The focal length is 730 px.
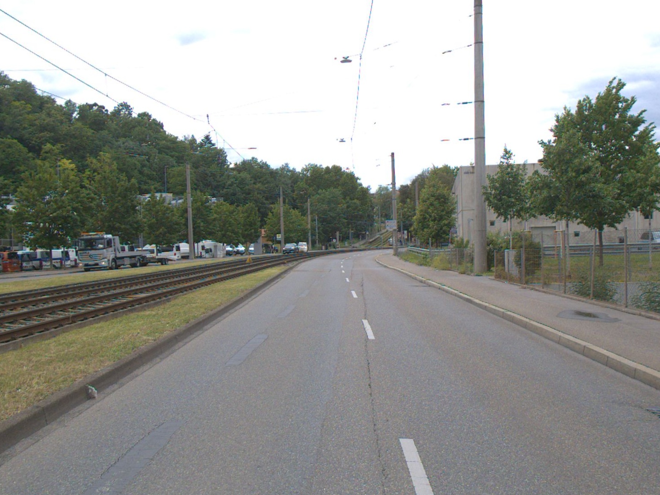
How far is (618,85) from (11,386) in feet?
111

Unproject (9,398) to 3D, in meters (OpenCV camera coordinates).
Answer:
(-2.95, 1.33, 6.71)

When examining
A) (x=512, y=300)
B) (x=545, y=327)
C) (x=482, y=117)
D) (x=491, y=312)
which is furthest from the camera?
(x=482, y=117)

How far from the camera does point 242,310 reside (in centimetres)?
1677

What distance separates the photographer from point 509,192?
106 ft

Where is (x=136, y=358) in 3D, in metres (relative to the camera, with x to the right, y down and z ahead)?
(-2.34, 1.28, 8.83)

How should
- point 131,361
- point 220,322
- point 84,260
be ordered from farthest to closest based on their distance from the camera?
1. point 84,260
2. point 220,322
3. point 131,361

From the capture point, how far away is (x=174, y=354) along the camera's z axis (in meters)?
10.1

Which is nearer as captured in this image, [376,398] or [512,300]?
[376,398]

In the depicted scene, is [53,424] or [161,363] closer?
[53,424]

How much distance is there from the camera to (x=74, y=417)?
21.4 ft

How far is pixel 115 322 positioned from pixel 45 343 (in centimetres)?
274

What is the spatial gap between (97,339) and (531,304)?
10070 mm

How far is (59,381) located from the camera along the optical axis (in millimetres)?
7525

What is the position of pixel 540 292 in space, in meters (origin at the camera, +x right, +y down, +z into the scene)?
(5.79, 1.18, 20.02)

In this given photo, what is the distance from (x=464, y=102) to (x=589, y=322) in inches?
904

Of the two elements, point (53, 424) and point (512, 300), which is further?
point (512, 300)

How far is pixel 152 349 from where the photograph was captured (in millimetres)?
9611

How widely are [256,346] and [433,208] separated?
157 ft

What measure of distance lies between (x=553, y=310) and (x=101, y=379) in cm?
1054

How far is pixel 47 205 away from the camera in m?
59.0

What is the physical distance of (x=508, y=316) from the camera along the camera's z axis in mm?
15532

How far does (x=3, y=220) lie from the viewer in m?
47.7
